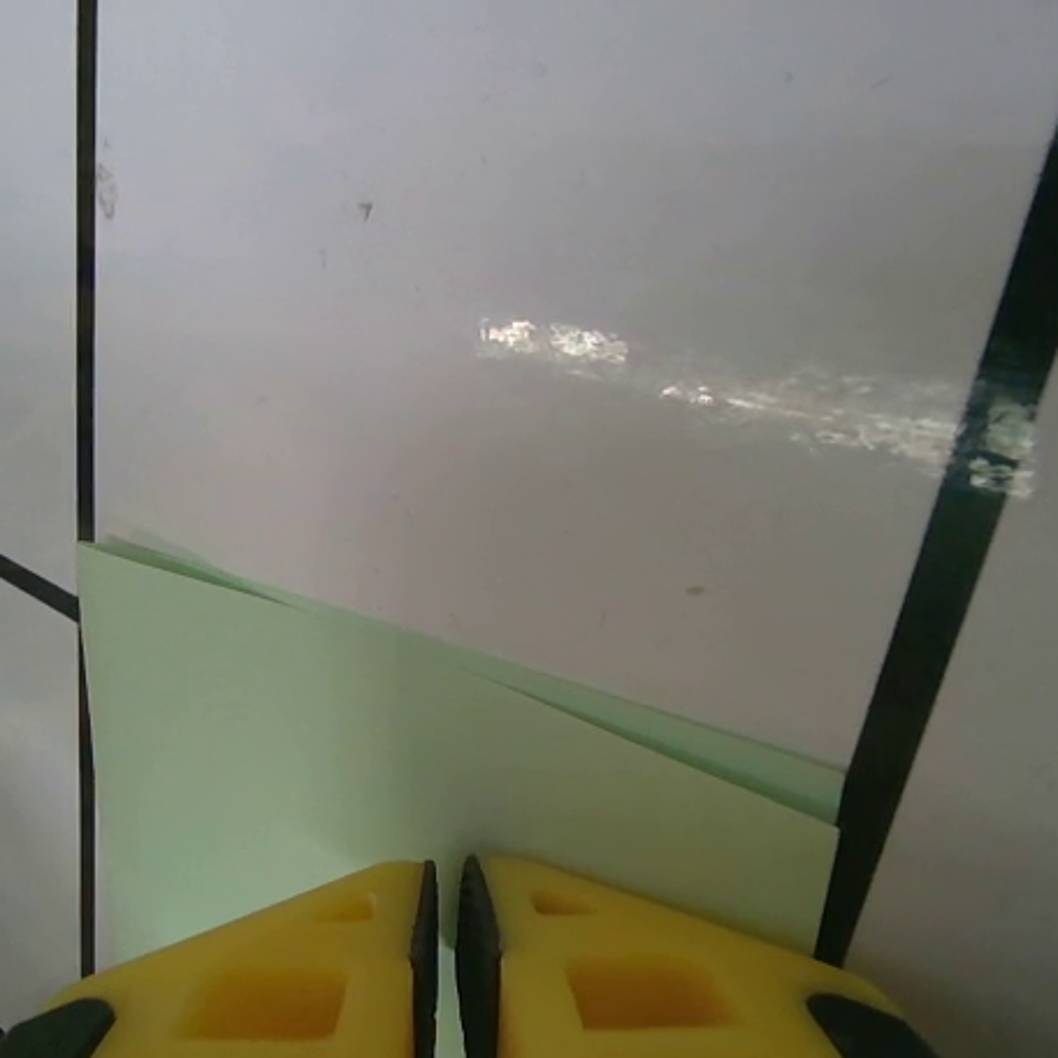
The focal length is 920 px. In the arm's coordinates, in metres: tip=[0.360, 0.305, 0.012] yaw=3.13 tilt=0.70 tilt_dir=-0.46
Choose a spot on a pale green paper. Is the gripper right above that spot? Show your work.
Pale green paper: pixel (281, 748)
Where the gripper would land: (458, 905)
Offset right in the image ≈ -0.025 m
Offset up in the image ≈ 0.011 m
Image right, in the arm's axes = (cos(yaw), sin(yaw)) = (cos(3.13), sin(3.13)) = (-1.000, 0.012)
Image up, in the arm's axes = (-sin(yaw), cos(yaw)) = (-0.012, -1.000)
Move = offset right × image right + offset up × image up = -0.025 × (-1.000, 0.012) + 0.011 × (-0.012, -1.000) = (0.025, -0.011) m
Goal = tip + move = (0.360, 0.305) + (0.025, -0.011) = (0.385, 0.294) m
Distance to move = √(0.025² + (-0.011)²) = 0.027 m
Lined up (within 0.02 m)? 0.027 ≥ 0.02, so no
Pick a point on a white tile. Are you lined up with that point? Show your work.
White tile: pixel (745, 214)
Where the gripper would land: (458, 905)
Offset right in the image ≈ 0.027 m
Offset up in the image ≈ 0.062 m
Image right, in the arm's axes = (cos(yaw), sin(yaw)) = (cos(3.13), sin(3.13)) = (-1.000, 0.012)
Image up, in the arm's axes = (-sin(yaw), cos(yaw)) = (-0.012, -1.000)
Move = offset right × image right + offset up × image up = 0.027 × (-1.000, 0.012) + 0.062 × (-0.012, -1.000) = (-0.028, -0.062) m
Goal = tip + move = (0.360, 0.305) + (-0.028, -0.062) = (0.332, 0.243) m
Distance to move = √((-0.028)² + (-0.062)²) = 0.068 m
Lined up (within 0.02 m)? 0.068 ≥ 0.02, so no
